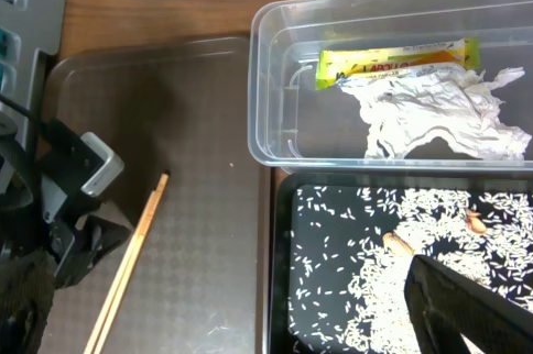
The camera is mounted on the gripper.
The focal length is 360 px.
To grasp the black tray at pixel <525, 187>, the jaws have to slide right.
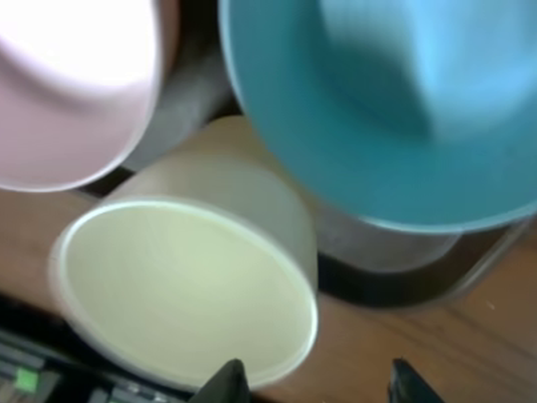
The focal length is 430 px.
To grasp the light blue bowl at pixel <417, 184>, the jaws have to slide right.
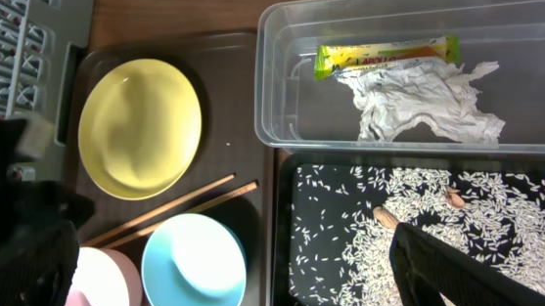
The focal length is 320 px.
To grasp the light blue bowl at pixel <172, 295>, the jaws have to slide left.
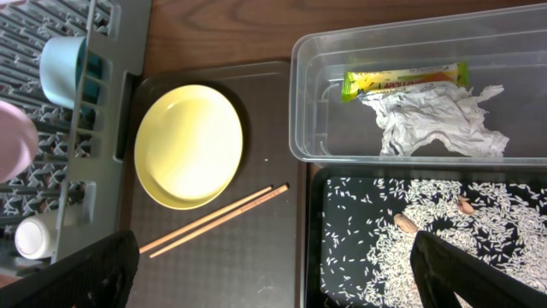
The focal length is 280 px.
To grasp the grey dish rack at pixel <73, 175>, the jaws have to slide left.
